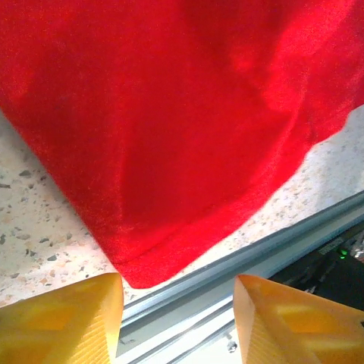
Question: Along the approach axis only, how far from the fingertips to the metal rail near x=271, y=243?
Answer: Looks like 0.137 metres.

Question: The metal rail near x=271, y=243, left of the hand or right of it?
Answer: Right!

